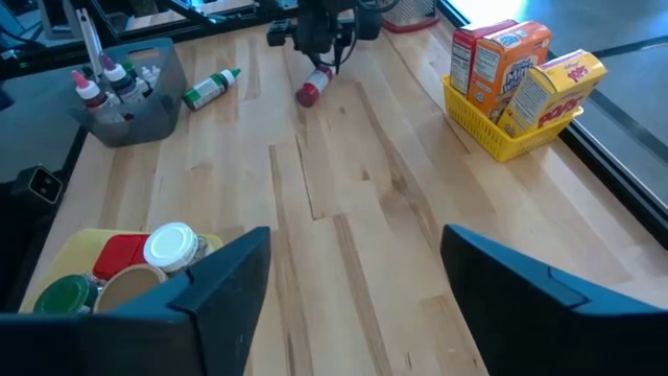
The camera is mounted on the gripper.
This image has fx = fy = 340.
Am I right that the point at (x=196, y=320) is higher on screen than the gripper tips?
No.

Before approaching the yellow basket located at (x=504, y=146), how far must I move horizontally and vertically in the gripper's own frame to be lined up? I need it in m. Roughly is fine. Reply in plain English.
The alignment correction needed for the yellow basket located at (x=504, y=146) in the end effector's frame is 0.21 meters right and 0.05 meters down.

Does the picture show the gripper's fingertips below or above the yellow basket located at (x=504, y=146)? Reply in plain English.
In the picture, the gripper's fingertips are below the yellow basket located at (x=504, y=146).

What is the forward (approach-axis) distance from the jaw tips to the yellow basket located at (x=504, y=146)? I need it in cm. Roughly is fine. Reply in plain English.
The along-axis distance from the fingertips to the yellow basket located at (x=504, y=146) works out to 32 centimeters.

